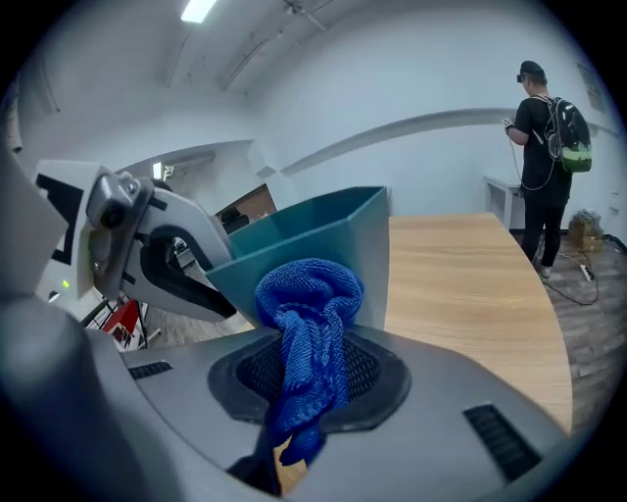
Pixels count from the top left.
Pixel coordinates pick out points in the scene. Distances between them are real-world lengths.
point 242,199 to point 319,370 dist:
406.1 centimetres
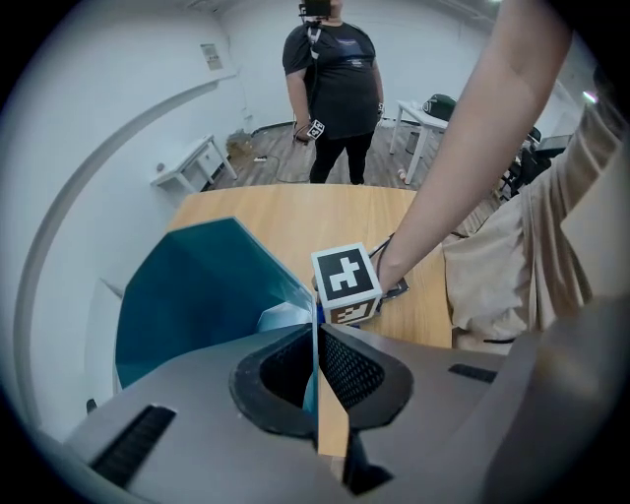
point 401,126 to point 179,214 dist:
415.1 centimetres
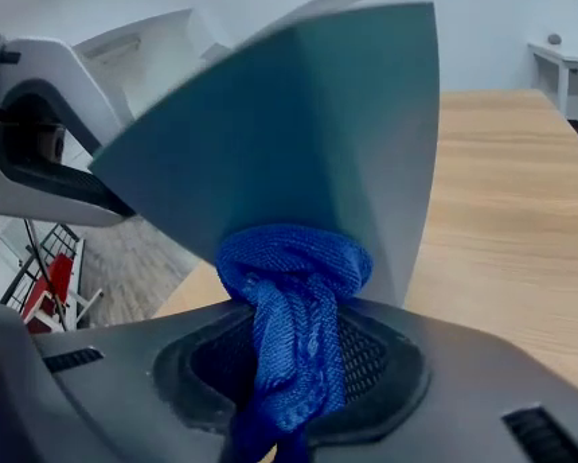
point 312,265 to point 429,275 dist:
24.3 centimetres
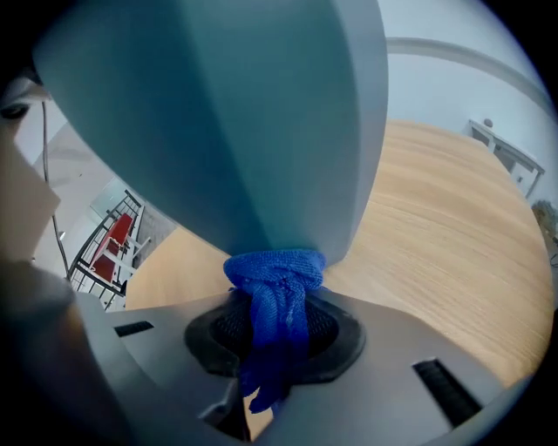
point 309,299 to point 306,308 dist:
0.7 centimetres
